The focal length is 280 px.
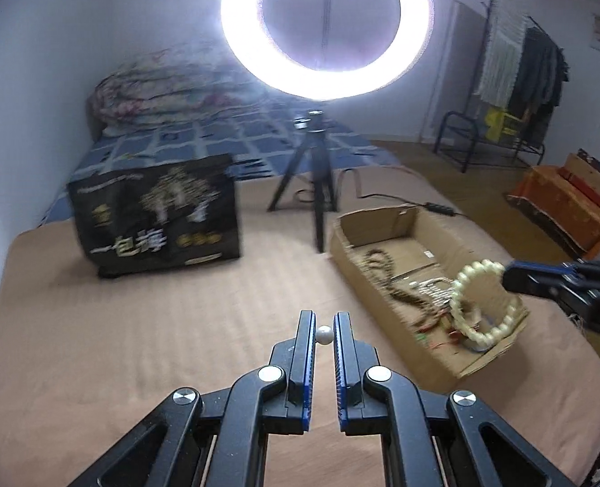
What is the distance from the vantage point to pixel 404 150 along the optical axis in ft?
6.028

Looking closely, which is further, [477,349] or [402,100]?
[402,100]

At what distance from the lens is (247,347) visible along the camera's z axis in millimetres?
284

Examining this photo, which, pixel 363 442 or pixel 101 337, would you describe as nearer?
pixel 363 442

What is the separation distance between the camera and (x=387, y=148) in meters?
1.821

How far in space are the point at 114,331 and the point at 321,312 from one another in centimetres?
26.2

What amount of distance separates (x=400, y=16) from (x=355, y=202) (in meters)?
0.358

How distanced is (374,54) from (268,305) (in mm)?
350

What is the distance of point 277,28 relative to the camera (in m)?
0.258

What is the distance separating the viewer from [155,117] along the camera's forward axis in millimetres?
873

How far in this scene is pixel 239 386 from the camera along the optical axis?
75 millimetres

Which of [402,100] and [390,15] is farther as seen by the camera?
[402,100]

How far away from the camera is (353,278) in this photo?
33.9cm

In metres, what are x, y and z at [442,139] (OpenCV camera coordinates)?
(1.236, -0.923, 2.080)

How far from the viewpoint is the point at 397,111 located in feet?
5.997

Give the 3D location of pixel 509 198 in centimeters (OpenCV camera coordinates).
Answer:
(135.0, -30.5, 140.3)

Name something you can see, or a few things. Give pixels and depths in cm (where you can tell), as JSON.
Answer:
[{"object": "glowing ring light", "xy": [326, 29]}, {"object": "bed", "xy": [142, 325], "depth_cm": 28.6}, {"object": "folded floral quilt", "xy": [164, 87], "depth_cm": 81.9}, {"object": "glossy black bag", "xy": [155, 218], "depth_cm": 32.1}, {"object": "black tripod", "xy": [317, 177], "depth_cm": 39.0}]

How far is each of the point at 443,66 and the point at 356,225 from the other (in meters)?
2.115
